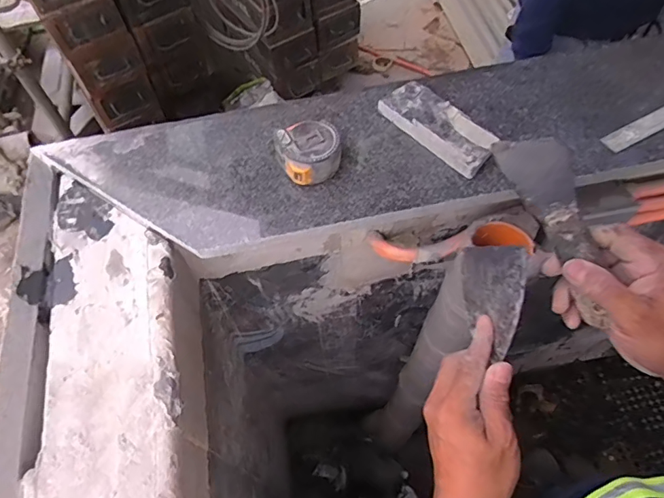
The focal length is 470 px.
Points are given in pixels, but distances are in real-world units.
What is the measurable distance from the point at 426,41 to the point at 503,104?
2315 millimetres

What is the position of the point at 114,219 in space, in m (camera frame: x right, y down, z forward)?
(-0.266, -0.035, 0.569)

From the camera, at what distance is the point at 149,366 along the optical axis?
467 millimetres

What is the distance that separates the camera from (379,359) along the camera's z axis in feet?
3.603

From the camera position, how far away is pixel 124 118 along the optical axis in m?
1.721

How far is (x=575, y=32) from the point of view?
4.353 ft

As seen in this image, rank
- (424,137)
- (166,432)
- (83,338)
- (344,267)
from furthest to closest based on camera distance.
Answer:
1. (344,267)
2. (424,137)
3. (83,338)
4. (166,432)

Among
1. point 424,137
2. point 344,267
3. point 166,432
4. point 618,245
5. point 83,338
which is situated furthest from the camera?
point 344,267

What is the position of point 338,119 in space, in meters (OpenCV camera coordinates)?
(0.008, -0.164, 0.608)

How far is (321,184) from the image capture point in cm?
55.2

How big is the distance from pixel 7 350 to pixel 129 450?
172mm

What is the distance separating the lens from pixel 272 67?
7.047 ft

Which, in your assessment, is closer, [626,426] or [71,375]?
[71,375]

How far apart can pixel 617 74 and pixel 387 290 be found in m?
0.448

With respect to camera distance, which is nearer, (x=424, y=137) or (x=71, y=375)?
(x=71, y=375)

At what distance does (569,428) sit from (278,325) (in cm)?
111.9

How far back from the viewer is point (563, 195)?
1.183 feet

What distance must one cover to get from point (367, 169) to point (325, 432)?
99.7 cm

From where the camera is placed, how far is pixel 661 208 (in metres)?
0.708

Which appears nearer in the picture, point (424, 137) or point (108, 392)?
point (108, 392)

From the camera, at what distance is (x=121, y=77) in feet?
5.377

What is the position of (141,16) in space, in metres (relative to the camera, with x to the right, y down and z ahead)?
(-0.628, -0.759, 1.576)

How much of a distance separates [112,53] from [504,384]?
1.671 meters
